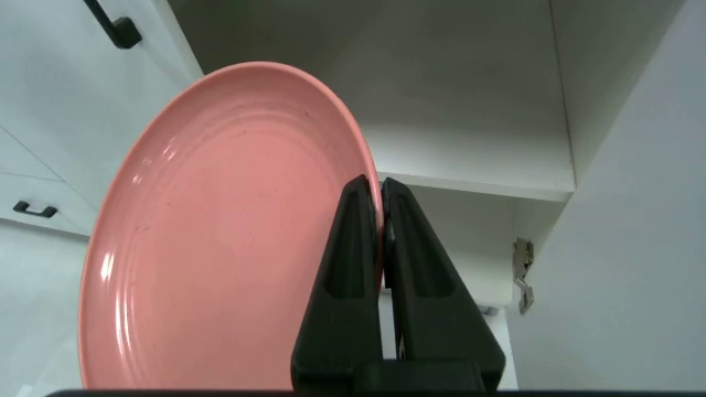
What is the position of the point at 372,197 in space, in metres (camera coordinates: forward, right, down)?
(0.106, 0.006, -0.001)

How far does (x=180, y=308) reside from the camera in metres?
0.164

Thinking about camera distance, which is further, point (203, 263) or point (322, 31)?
point (322, 31)

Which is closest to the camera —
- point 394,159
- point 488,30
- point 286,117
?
point 286,117

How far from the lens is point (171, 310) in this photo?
16.6cm

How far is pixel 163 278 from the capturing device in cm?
17.1

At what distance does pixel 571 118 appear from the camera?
391 millimetres

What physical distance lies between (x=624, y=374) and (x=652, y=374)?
0.034 metres

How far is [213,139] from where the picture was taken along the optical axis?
0.168m

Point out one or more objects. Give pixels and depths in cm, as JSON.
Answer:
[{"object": "pink plate", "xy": [221, 231], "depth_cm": 16.2}]

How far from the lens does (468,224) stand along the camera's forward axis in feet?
2.168

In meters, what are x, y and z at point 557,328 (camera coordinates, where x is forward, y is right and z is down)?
(0.381, 0.220, 0.136)

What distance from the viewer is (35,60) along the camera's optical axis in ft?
1.267

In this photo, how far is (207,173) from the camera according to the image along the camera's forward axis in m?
0.169

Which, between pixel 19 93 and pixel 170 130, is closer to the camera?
pixel 170 130

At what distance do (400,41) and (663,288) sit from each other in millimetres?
476

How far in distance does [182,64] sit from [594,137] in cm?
38.5

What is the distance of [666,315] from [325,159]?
9.09 inches
